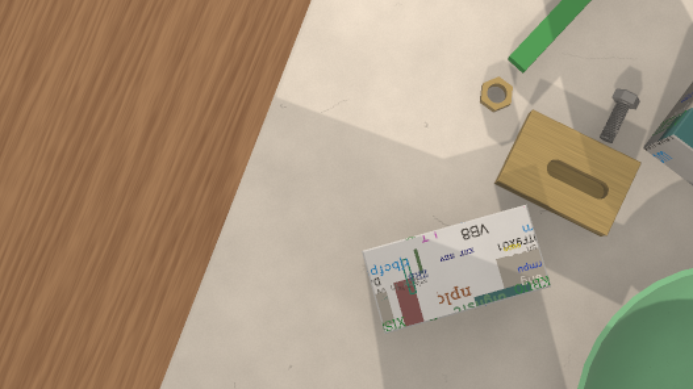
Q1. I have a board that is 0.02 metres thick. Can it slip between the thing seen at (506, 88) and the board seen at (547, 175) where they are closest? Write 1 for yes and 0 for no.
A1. 0

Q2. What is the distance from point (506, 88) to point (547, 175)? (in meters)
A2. 0.05

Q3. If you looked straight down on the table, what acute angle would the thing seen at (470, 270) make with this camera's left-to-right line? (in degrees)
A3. 16

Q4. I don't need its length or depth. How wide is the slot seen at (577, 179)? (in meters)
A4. 0.01

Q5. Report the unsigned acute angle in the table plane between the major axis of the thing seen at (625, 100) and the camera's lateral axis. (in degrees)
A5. 62

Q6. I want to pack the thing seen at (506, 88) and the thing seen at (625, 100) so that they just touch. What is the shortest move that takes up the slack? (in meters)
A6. 0.05

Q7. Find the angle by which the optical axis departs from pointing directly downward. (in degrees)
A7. 5

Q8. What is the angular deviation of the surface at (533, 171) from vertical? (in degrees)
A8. 90

